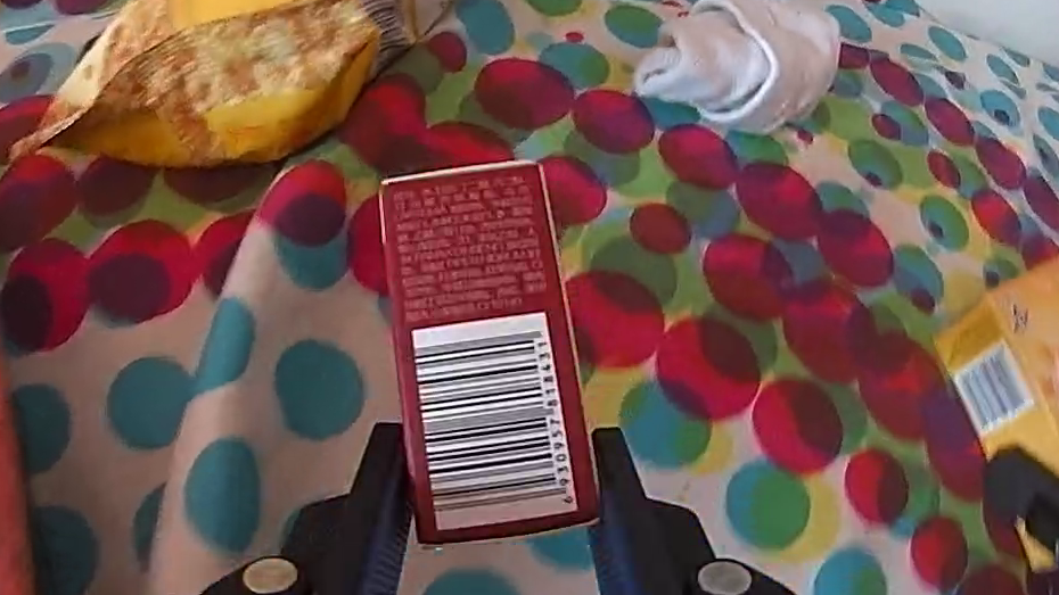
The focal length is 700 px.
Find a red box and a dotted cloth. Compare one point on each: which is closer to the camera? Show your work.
Red box: pixel (487, 354), depth: about 10.7 cm
Dotted cloth: pixel (736, 291), depth: about 19.0 cm
Depths: 10.7 < 19.0
Closer to the camera: red box
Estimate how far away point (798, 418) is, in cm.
17.1
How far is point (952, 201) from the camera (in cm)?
22.2
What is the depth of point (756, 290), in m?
0.19
